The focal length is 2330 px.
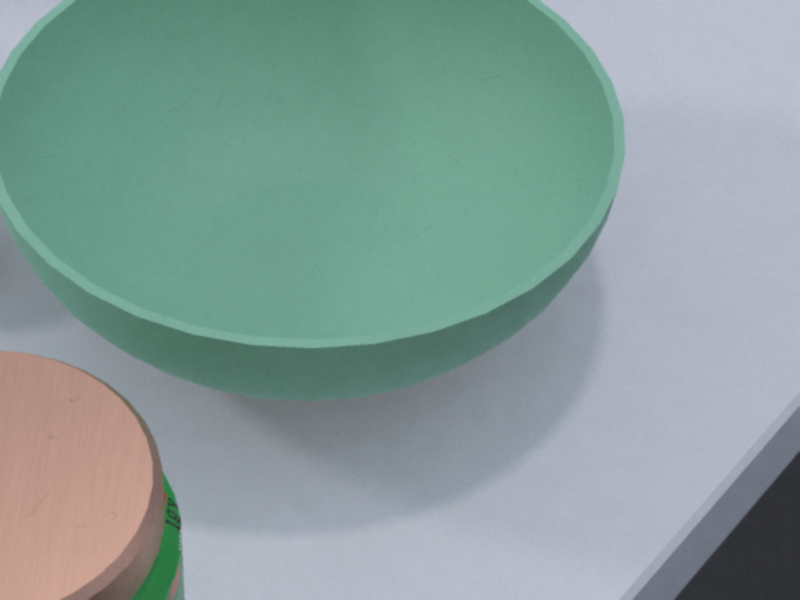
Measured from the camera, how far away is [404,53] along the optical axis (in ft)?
2.332

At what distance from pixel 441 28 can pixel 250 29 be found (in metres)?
0.058

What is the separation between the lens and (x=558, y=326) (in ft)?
2.193

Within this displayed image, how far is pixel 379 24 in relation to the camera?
712mm

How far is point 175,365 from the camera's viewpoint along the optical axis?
1.962ft

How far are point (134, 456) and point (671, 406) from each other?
7.92 inches

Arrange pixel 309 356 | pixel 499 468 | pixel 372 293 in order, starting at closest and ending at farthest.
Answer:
1. pixel 309 356
2. pixel 499 468
3. pixel 372 293

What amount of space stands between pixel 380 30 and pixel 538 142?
6.5 centimetres

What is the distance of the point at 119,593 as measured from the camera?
0.479 meters

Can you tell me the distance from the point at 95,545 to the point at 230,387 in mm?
129

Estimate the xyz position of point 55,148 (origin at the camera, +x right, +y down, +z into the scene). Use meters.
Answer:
(-0.099, -0.044, 0.672)

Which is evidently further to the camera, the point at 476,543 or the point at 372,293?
the point at 372,293

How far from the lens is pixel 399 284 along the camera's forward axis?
0.673 meters

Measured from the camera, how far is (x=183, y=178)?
0.699m

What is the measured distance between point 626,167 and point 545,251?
7.3 centimetres

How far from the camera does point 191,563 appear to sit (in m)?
0.602

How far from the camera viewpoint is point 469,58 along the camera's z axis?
0.703 meters

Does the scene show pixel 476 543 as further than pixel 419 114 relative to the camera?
No

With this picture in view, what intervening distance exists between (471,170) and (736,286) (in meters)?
0.086

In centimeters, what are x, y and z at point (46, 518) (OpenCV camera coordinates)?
(-7.3, 4.5, 48.3)

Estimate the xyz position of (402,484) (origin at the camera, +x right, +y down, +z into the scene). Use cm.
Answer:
(0.1, 4.9, 62.4)

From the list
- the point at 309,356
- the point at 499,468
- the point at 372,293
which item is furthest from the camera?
the point at 372,293

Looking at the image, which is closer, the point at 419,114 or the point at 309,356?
the point at 309,356
